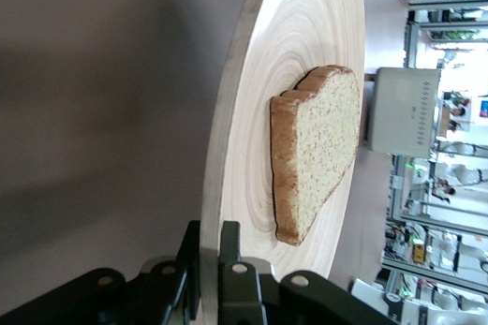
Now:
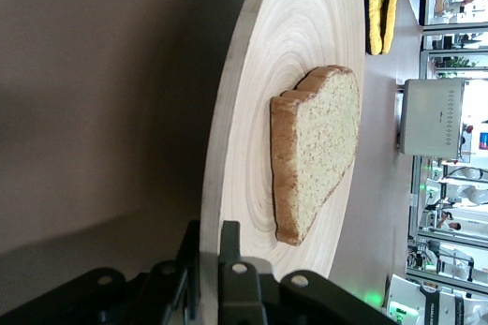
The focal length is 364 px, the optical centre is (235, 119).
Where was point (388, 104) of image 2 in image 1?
hidden
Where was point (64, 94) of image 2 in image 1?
out of view
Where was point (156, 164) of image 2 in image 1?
out of view
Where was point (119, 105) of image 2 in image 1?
out of view
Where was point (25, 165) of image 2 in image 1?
out of view
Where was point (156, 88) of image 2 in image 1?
out of view
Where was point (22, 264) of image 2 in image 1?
out of view
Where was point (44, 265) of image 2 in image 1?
out of view
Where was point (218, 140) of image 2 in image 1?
moved
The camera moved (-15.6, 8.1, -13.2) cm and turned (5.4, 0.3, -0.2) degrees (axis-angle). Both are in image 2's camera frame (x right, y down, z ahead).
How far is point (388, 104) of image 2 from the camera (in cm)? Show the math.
Same point in image 1: hidden, so can't triangulate
Estimated depth ≈ 95.5 cm
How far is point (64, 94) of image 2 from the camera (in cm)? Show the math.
Same point in image 1: out of view, so can't triangulate
Estimated depth ≈ 15.6 cm
